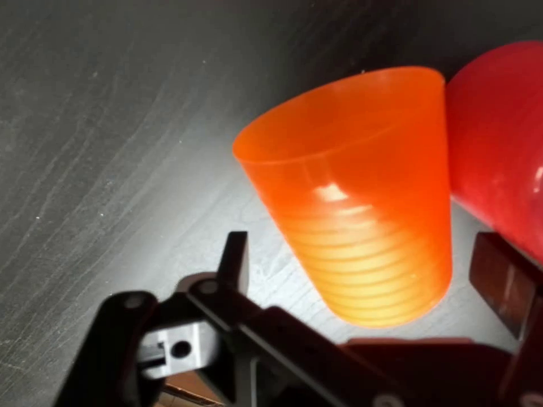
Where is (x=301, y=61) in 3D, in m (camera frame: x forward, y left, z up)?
(0.184, -0.013, 0.063)

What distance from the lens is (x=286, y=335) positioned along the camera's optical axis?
8.9 cm

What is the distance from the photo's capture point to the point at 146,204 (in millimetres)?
218

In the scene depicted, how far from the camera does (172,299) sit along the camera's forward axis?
11.8 centimetres

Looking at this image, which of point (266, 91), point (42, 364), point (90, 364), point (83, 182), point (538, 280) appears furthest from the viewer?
point (42, 364)

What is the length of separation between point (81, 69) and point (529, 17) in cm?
19.7

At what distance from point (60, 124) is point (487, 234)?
0.20 meters

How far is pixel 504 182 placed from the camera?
12.7 cm

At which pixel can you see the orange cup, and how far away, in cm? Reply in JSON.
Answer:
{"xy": [356, 220], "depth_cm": 12.6}

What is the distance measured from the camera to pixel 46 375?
270 millimetres

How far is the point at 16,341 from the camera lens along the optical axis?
0.26 m

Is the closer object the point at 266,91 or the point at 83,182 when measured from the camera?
the point at 266,91

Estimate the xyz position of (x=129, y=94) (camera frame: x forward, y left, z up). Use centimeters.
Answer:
(19.9, 6.7, 5.2)

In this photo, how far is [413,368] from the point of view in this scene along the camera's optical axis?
88 mm

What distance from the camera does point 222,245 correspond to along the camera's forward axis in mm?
222

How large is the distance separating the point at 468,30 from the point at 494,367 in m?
0.14

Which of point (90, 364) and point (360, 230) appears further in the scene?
point (360, 230)

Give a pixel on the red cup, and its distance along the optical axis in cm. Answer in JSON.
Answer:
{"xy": [538, 152], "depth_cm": 11.6}

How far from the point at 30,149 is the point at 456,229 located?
8.60 inches
